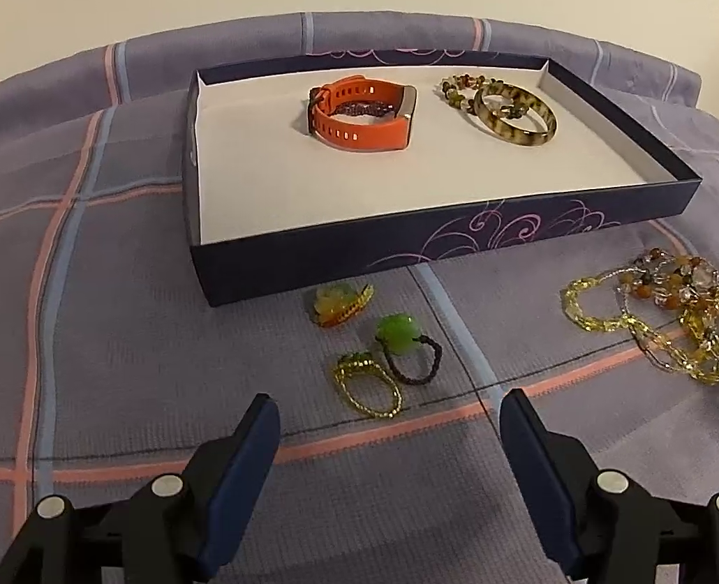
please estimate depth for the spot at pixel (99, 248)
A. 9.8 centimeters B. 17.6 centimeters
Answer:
B
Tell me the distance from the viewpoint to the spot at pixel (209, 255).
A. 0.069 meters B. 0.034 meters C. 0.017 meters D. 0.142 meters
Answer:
D
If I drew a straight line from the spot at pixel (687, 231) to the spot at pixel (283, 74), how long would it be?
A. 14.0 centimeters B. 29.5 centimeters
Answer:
B
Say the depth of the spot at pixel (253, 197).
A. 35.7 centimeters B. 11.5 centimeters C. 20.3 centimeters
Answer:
C
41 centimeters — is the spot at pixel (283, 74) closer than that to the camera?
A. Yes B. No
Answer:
A
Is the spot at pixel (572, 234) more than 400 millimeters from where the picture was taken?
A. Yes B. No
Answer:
B
